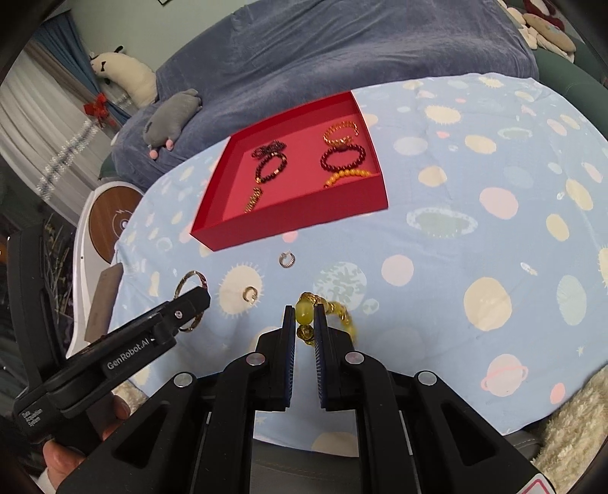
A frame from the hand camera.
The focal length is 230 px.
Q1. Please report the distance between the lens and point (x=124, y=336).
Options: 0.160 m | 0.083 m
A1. 0.083 m

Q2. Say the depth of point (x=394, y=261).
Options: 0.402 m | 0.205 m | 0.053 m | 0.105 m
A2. 0.205 m

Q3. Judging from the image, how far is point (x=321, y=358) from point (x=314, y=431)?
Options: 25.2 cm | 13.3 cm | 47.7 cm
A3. 13.3 cm

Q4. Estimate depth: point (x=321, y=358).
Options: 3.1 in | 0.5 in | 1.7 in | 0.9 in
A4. 3.1 in

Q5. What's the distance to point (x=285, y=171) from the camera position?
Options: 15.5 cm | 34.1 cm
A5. 34.1 cm

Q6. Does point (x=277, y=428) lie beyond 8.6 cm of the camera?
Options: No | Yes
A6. Yes

